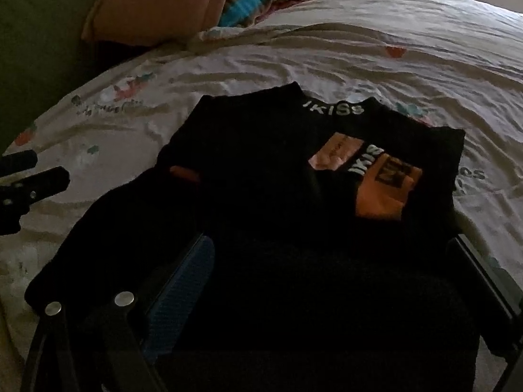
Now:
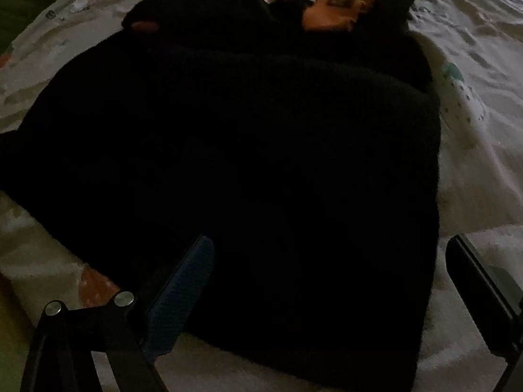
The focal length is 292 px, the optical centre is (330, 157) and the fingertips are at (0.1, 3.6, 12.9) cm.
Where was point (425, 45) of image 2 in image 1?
[466, 228]
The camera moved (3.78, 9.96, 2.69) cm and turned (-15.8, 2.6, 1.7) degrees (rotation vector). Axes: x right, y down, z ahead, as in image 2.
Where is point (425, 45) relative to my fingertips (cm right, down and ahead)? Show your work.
In image 1: (466, 228)
Lens distortion: too large to triangulate
Depth by eye ≈ 24.3 cm
Right of the camera ≈ 8.8 cm
Down from the camera ≈ -10.2 cm
Offset = (right, down, depth) - fingertips = (8.8, -10.2, 24.3) - (0.1, 3.6, 12.9) = (8.7, -13.8, 11.4) cm
Would closing now pinch that exact spot? no
